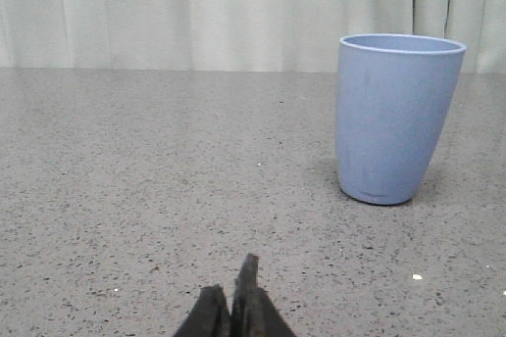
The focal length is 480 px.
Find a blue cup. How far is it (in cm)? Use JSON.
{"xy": [397, 79], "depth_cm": 28.6}
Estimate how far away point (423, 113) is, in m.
0.297
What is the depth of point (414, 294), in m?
0.248
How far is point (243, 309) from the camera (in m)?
0.109
